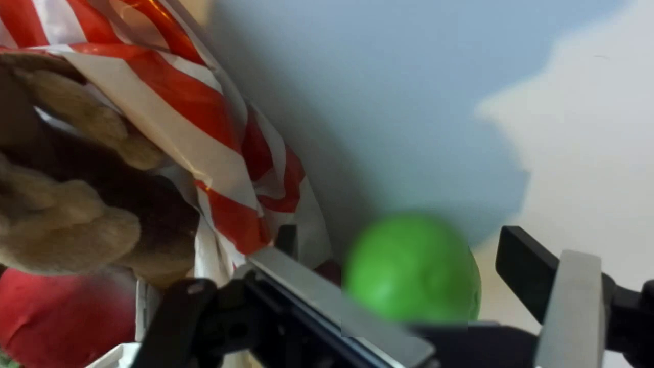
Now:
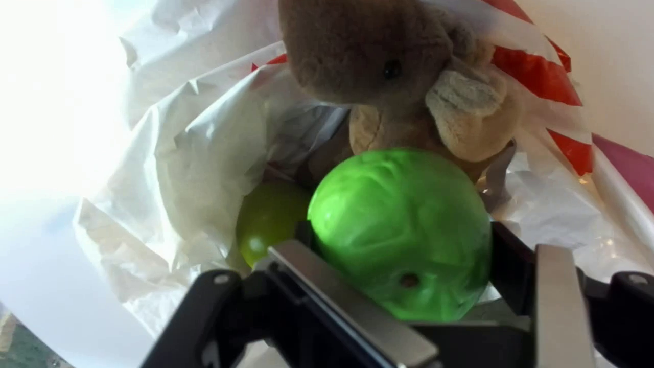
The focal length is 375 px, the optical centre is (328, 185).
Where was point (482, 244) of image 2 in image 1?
moved
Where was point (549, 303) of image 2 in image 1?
on the gripper
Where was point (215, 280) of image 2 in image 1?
on the gripper
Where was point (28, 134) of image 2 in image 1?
out of view
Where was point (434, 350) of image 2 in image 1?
on the gripper
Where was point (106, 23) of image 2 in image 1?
out of view
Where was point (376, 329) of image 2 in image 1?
on the gripper
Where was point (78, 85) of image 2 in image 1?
out of view
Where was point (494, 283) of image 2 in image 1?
on the gripper
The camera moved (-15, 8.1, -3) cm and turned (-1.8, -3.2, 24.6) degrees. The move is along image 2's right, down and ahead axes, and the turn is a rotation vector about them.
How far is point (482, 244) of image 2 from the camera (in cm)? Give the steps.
Same point in image 1: it moved, so can't triangulate
Depth by eye ~ 13.7 cm
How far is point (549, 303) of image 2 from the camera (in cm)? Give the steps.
Same point in image 1: it moves with the camera, so can't triangulate
Depth by eye ~ 9.5 cm
